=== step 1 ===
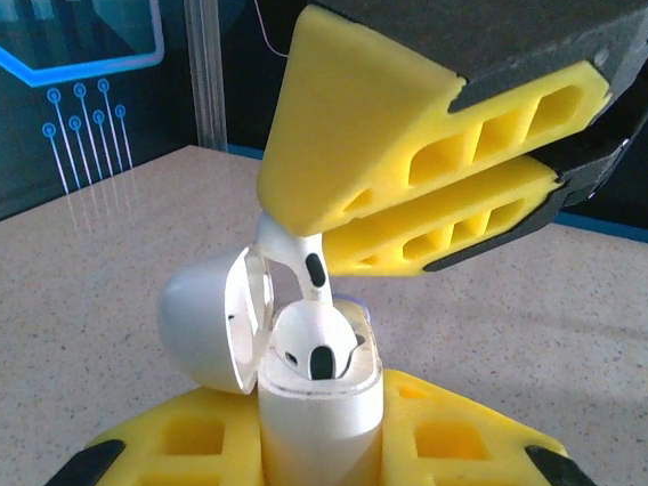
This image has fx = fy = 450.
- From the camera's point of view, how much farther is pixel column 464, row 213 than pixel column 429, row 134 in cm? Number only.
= 2.9
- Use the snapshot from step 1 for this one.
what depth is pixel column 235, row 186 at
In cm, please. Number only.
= 61.9
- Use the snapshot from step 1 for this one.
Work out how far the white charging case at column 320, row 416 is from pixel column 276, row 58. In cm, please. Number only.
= 70.2
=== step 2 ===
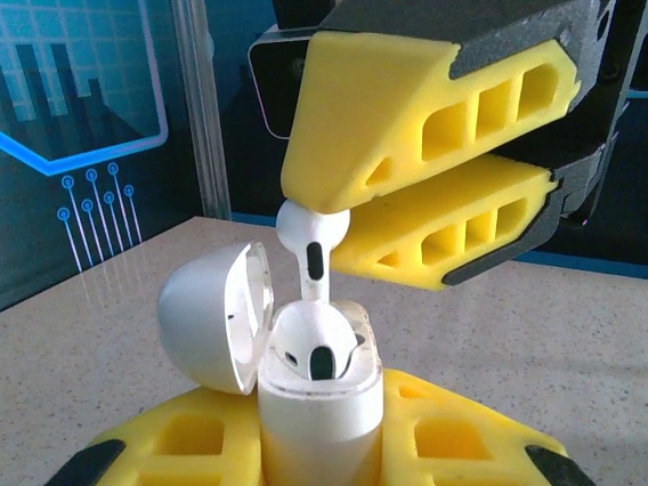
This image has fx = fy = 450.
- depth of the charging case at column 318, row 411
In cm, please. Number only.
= 6.1
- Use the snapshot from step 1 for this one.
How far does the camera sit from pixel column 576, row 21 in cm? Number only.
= 6.6
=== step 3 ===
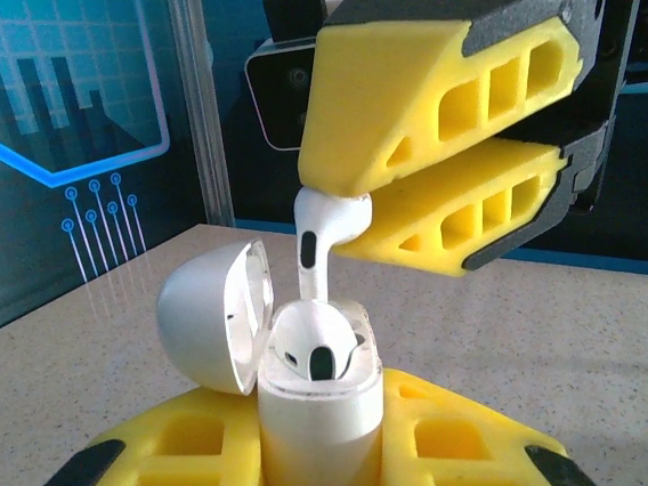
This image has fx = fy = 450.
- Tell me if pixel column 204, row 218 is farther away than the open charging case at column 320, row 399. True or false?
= True.
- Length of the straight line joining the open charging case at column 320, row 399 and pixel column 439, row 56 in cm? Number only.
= 6.2
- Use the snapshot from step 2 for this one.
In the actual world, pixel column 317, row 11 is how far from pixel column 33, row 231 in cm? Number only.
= 53.6
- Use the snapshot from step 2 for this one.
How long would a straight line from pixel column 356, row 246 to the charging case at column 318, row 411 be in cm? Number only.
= 4.4
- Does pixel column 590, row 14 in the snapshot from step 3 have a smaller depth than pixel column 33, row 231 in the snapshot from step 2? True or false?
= True.
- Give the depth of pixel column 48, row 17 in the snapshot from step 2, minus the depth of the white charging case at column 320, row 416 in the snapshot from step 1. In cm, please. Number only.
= 47.0
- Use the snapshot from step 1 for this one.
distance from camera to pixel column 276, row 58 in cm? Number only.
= 68.6
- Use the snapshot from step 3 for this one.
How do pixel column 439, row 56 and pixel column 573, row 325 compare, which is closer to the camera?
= pixel column 439, row 56
